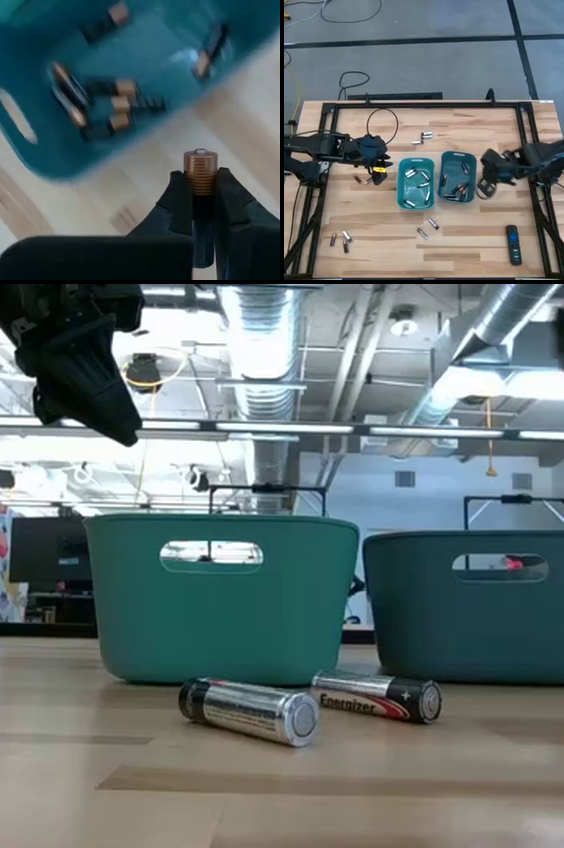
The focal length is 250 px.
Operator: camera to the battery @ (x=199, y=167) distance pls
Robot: 0.092 meters.
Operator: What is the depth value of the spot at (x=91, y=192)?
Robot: 0.255 meters.
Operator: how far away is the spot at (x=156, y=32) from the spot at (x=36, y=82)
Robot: 0.122 meters.
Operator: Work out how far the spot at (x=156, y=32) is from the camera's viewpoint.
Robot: 0.236 meters.
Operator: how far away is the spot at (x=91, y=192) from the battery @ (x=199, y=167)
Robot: 0.182 meters.
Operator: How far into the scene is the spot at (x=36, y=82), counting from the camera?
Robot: 0.247 meters.
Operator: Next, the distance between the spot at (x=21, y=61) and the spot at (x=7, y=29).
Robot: 0.027 meters.
